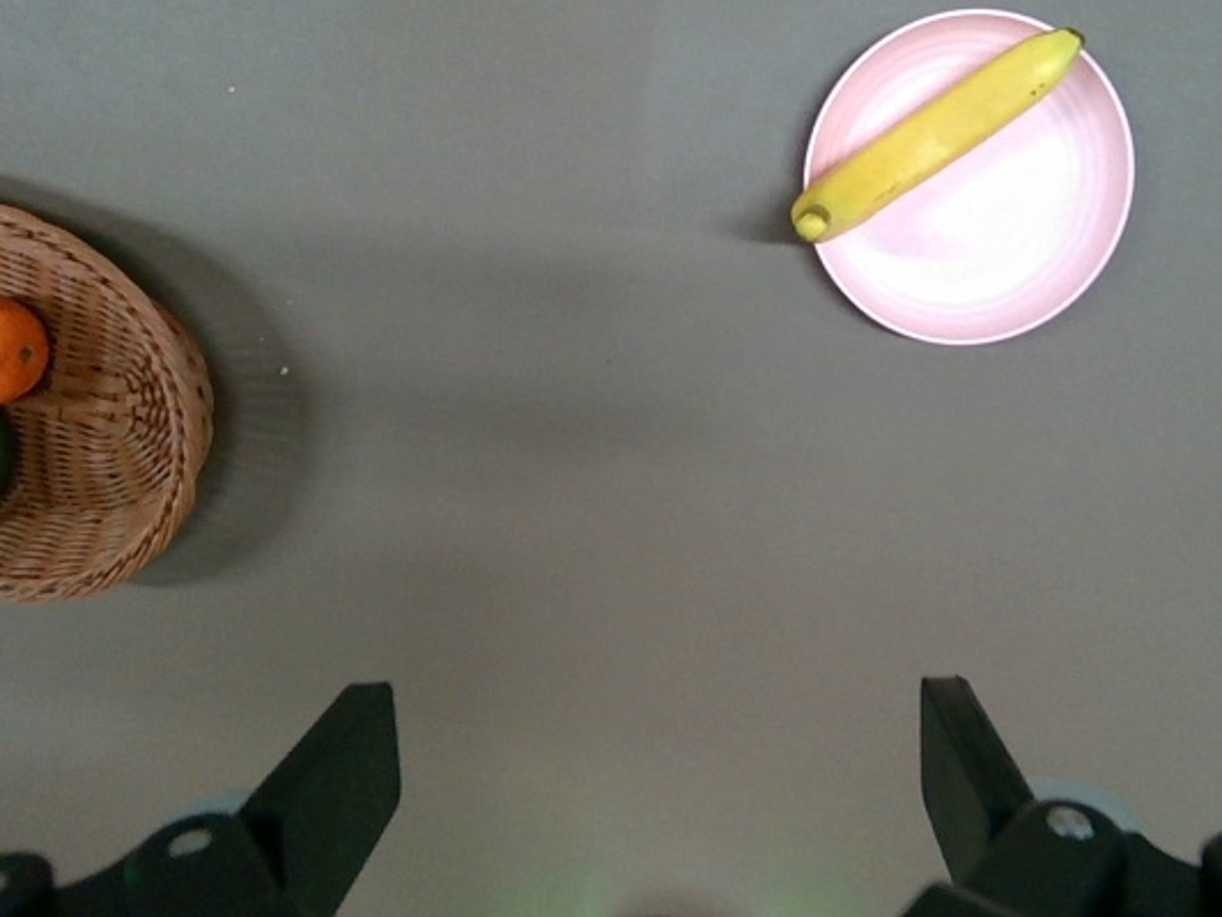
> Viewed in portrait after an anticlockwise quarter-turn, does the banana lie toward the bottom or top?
Top
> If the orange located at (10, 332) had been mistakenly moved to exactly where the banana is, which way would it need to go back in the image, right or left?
Left
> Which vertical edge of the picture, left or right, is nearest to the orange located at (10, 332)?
Left
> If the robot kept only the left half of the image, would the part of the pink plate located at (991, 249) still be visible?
No
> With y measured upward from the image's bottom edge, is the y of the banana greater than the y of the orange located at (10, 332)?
Yes
